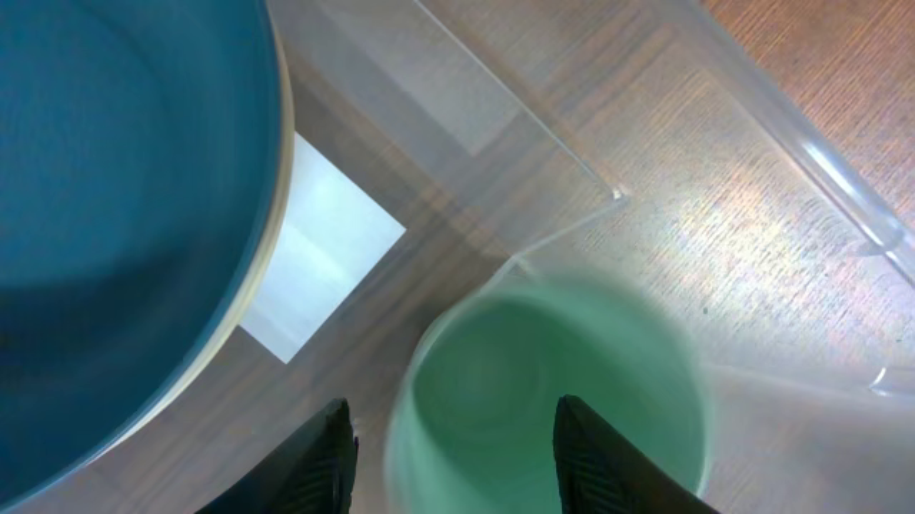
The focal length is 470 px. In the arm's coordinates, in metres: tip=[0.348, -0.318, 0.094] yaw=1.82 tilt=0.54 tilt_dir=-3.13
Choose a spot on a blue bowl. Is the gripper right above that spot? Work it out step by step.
Blue bowl: at (140, 114)
Where the gripper would land: (423, 357)
Error right in the image ≈ -0.101 m
Error up in the image ≈ 0.087 m
Image right, in the arm's axes = (cos(yaw), sin(yaw)) = (cos(1.82), sin(1.82)) = (-0.247, 0.969)
Image up, in the arm's axes = (-sin(yaw), cos(yaw)) = (-0.969, -0.247)
Move = error right × image right + error up × image up = -0.101 × (-0.247, 0.969) + 0.087 × (-0.969, -0.247) = (-0.059, -0.119) m
Goal = tip + move = (0.348, -0.318) + (-0.059, -0.119) = (0.289, -0.437) m
Length of the move = √((-0.059)² + (-0.119)²) = 0.133 m
Lined up (within 0.02 m)? 0.133 ≥ 0.02, so no
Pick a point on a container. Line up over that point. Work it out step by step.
Container: at (592, 106)
Where the gripper would land: (423, 357)
Error right in the image ≈ 0.076 m
Error up in the image ≈ 0.112 m
Image right, in the arm's axes = (cos(yaw), sin(yaw)) = (cos(1.82), sin(1.82)) = (-0.247, 0.969)
Image up, in the arm's axes = (-sin(yaw), cos(yaw)) = (-0.969, -0.247)
Move = error right × image right + error up × image up = 0.076 × (-0.247, 0.969) + 0.112 × (-0.969, -0.247) = (-0.127, 0.046) m
Goal = tip + move = (0.348, -0.318) + (-0.127, 0.046) = (0.221, -0.272) m
Length of the move = √((-0.127)² + 0.046²) = 0.135 m
Lined up before the move (within 0.02 m)? 0.135 ≥ 0.02, so no
